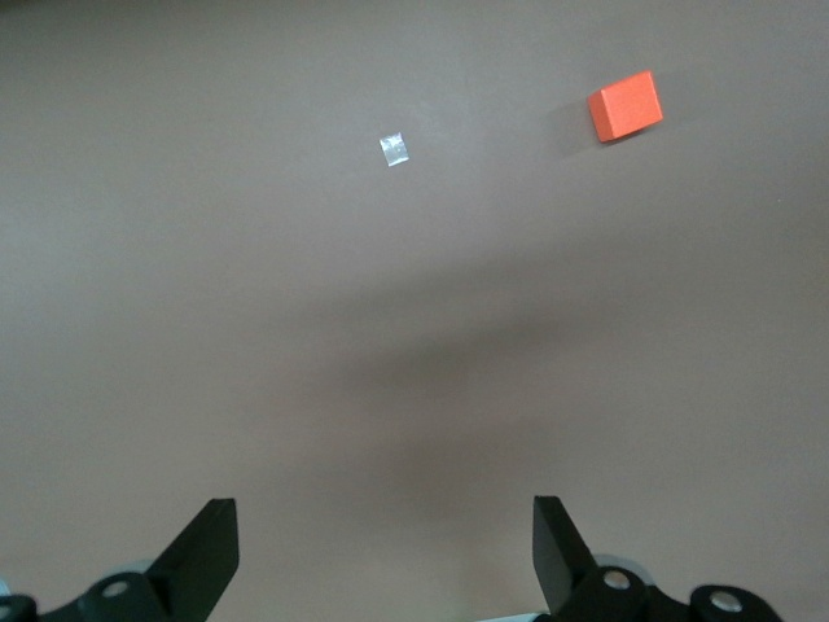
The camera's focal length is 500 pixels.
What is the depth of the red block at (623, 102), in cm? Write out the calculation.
Actual span ~ 4.9 cm
Opposite edges: (616, 83), (635, 131)
Span in the image = sqrt((635 - 616)**2 + (131 - 83)**2) = 52 px
Depth = focal length * actual span / span in the image = 500 * 4.9 / 52 = 47.1 cm
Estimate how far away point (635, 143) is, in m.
0.527
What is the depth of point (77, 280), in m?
0.587
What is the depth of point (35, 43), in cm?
52.5
